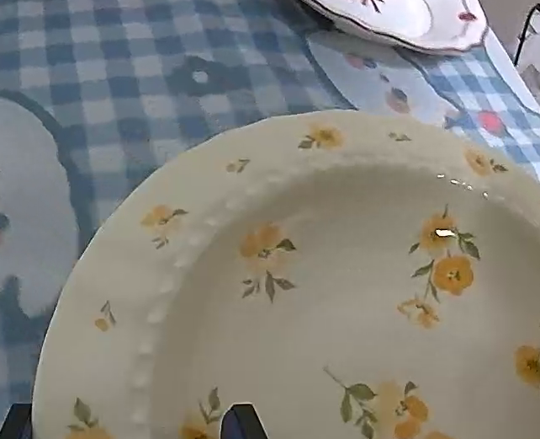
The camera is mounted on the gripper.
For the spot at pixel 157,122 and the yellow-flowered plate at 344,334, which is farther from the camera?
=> It would be the spot at pixel 157,122.
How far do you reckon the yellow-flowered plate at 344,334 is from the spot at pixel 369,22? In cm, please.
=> My estimate is 24.4 cm.
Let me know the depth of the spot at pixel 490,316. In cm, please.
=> It's roughly 15.6 cm from the lens.
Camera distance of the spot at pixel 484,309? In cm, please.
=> It's roughly 15.6 cm from the lens.
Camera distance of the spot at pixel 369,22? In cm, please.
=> Close to 32.0 cm.
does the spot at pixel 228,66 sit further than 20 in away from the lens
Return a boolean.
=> false
